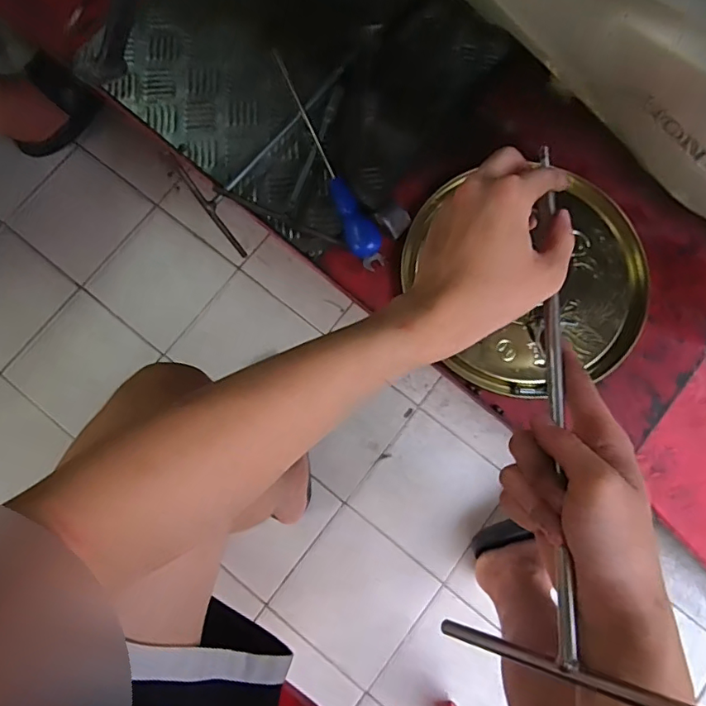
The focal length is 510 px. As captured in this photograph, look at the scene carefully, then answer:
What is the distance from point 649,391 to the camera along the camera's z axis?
53.8cm

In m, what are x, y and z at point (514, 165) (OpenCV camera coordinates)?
(0.106, -0.123, 0.335)

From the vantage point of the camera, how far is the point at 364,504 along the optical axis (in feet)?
2.76

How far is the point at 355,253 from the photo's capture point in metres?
0.55

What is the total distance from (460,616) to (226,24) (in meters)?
0.89

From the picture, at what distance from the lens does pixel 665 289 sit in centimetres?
57.0

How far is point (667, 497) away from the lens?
70.8 centimetres

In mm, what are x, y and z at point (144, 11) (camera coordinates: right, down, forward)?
(-261, -427, 636)

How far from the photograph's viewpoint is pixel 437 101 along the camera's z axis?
2.174 feet

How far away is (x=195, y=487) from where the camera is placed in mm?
271

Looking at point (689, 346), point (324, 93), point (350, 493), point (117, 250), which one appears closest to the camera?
point (689, 346)

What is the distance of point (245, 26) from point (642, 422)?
65.2cm

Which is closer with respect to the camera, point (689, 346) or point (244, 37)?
point (689, 346)

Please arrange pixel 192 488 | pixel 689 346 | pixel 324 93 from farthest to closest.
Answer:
pixel 324 93 → pixel 689 346 → pixel 192 488

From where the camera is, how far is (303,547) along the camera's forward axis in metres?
0.82

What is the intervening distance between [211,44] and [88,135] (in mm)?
447

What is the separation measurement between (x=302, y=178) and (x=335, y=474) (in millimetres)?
482

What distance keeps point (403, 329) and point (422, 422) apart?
0.57 meters

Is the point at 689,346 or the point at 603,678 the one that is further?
the point at 689,346

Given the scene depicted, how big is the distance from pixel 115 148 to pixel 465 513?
2.961 feet

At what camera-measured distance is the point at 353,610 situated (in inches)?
31.94

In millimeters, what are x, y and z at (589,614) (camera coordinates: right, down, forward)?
(130, 144, 280)
